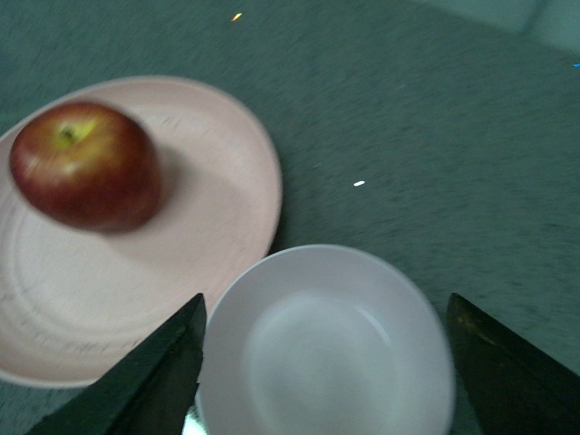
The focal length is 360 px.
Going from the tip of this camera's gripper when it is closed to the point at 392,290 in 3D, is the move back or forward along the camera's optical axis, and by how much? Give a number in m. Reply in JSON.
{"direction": "forward", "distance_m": 0.116}

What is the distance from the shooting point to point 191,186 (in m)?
0.29

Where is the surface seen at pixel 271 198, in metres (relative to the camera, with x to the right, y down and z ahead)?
(-0.014, -0.017, 0.264)

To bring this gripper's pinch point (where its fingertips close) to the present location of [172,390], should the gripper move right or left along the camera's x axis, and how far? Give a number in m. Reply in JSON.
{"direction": "left", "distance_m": 0.034}

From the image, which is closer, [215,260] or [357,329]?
[357,329]

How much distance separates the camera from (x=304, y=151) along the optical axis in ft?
1.05

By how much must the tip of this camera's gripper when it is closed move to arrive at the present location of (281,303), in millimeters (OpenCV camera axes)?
(-14, 29, 130)

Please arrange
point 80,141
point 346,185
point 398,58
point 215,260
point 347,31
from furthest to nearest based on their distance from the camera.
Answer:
1. point 347,31
2. point 398,58
3. point 346,185
4. point 215,260
5. point 80,141

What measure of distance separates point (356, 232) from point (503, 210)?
0.11 metres

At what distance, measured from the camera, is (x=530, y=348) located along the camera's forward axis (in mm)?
78

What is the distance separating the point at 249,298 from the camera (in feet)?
0.72

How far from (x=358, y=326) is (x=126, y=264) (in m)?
0.17

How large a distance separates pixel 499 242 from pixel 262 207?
175 millimetres

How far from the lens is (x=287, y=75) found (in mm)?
371

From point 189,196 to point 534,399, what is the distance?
259mm

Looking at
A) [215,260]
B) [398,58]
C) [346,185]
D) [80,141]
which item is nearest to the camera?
[80,141]

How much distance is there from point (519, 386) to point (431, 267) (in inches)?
7.46

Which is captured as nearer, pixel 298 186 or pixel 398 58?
pixel 298 186

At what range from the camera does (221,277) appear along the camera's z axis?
0.25 m

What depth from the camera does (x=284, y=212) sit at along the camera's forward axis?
0.29 m

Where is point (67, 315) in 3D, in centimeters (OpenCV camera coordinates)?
(-15.4, 6.5, 24.7)

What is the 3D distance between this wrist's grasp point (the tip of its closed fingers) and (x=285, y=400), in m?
0.15

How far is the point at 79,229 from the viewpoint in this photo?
23.3 centimetres

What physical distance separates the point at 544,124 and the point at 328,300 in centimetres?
25.4

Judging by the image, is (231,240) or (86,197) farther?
(231,240)

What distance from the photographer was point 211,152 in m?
0.30

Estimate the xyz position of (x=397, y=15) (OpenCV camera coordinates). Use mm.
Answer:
(121, -234, 405)
